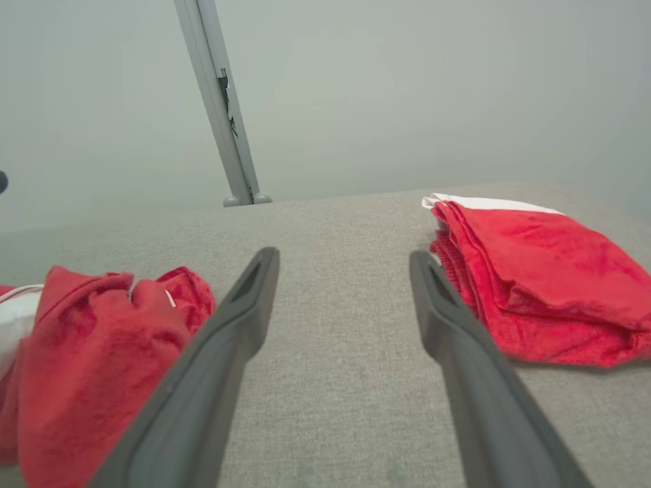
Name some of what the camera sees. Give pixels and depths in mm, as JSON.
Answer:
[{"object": "crumpled garment", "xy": [85, 352], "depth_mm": 158}]

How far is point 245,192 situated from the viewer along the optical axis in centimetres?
74.5

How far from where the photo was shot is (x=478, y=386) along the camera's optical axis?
6.3 centimetres

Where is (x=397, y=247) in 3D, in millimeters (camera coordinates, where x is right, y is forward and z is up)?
(69, 315, -2)

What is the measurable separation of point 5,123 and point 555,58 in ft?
3.512

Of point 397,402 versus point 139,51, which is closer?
point 397,402

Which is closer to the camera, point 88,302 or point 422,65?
point 88,302

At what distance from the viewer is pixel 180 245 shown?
366mm

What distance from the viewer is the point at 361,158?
68.1 cm

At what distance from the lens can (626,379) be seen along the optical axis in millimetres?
187

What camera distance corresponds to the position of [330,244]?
33.2 cm

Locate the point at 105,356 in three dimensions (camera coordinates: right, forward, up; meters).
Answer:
(-0.103, 0.158, -0.052)

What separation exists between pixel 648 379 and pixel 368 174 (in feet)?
1.894

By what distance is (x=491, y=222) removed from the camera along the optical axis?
0.272m

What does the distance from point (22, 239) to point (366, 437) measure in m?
0.512

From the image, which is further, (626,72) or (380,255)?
(626,72)

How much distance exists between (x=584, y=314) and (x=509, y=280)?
0.052m

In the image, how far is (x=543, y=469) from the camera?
0.049 meters
